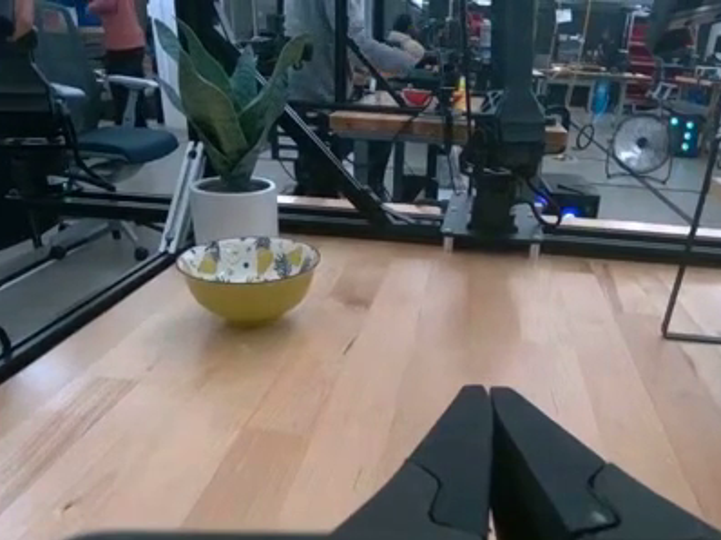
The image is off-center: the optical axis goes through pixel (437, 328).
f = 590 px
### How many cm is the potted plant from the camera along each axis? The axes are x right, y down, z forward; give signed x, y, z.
(-20.7, -22.8, 60.8)

